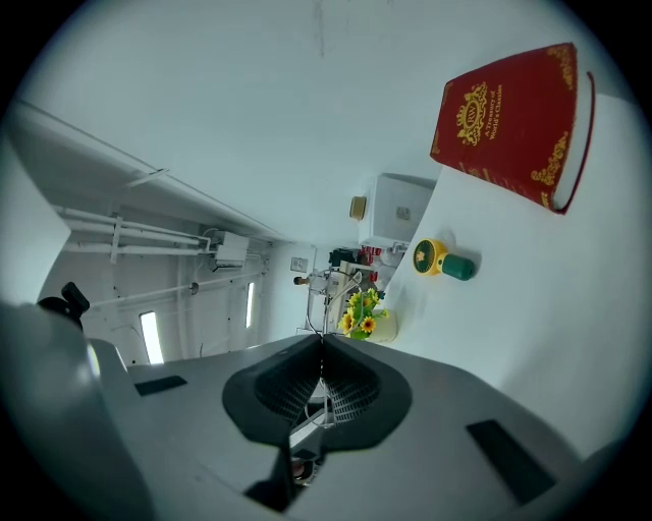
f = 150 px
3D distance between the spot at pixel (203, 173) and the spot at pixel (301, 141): 803 millimetres
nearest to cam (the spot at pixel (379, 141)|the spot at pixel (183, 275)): the spot at pixel (379, 141)
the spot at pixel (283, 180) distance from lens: 838 millimetres
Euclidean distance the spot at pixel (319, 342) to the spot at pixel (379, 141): 594 millimetres
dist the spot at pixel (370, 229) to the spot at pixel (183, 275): 2956 millimetres
